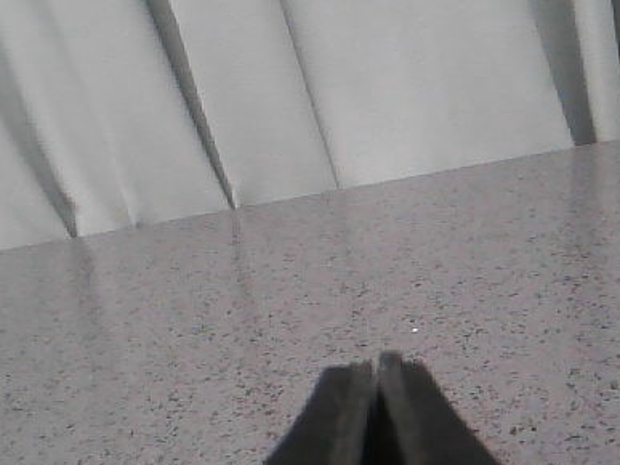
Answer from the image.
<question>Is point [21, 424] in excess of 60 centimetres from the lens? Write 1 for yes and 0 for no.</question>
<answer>0</answer>
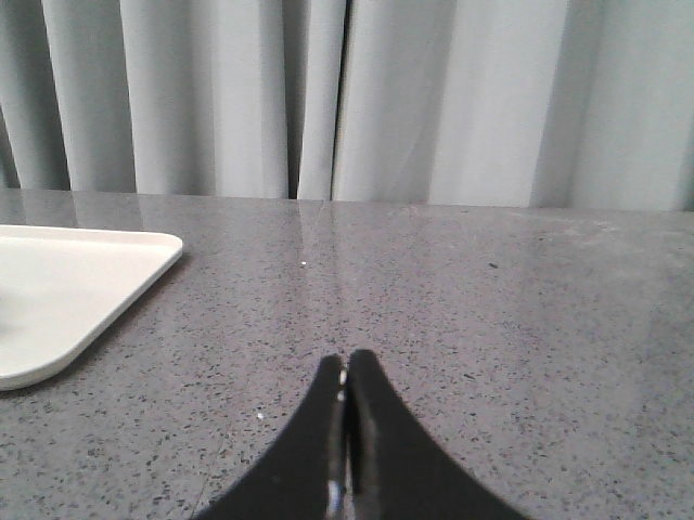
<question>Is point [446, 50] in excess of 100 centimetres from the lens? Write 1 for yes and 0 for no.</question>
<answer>0</answer>
